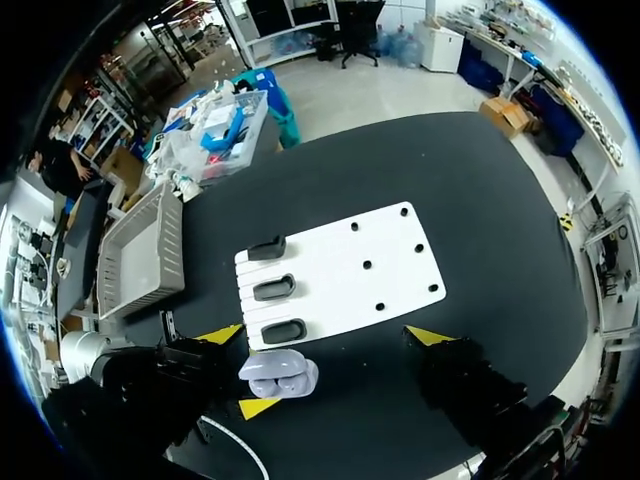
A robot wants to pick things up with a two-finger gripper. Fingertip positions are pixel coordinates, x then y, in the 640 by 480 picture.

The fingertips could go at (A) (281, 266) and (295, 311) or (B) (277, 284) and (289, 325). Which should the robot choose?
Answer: A

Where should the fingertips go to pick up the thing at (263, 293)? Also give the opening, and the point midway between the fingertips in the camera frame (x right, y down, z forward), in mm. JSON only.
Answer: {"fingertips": [[276, 275], [283, 307]], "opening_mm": 48, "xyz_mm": [-65, 58, 296]}

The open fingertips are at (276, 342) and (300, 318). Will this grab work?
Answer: No

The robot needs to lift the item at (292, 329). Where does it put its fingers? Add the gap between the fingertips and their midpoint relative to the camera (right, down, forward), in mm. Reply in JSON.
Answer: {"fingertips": [[284, 313], [292, 347]], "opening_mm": 50, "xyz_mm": [-51, 112, 277]}

